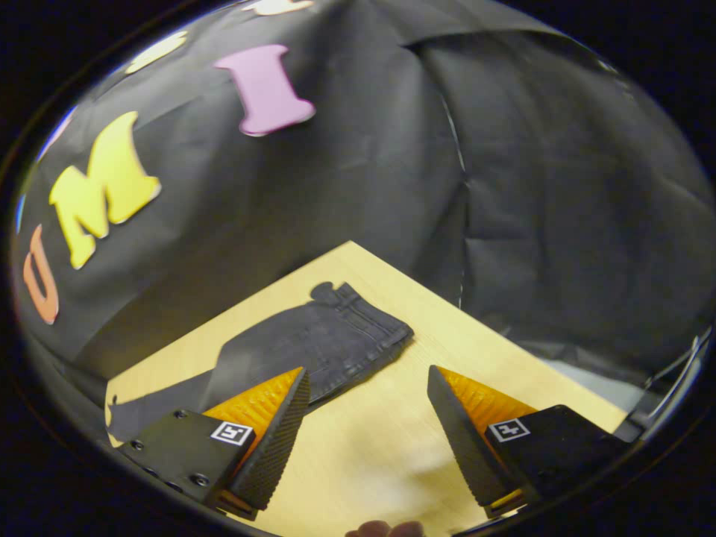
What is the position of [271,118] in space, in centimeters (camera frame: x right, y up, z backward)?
(-17.9, 34.5, -37.3)

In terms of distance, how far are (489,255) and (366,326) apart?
0.614m

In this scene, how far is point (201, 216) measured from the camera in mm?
399

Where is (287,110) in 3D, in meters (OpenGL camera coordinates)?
(-0.149, 0.371, -0.378)

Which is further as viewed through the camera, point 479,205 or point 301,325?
point 479,205

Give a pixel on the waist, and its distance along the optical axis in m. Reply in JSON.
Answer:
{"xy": [349, 327], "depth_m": 0.341}

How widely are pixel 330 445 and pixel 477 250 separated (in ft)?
2.542

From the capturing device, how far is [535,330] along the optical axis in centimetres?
76.2

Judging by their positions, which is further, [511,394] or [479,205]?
[479,205]

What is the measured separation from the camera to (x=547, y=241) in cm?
56.5

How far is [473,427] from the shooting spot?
0.067 meters

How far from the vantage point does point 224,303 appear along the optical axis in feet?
1.690

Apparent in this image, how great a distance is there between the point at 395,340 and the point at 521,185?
0.608 metres

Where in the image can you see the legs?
(162,403)

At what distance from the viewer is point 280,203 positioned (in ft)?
1.577

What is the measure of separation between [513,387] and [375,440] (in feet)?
0.537

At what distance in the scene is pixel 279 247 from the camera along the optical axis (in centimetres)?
52.6

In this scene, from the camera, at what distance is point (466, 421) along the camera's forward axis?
0.073m
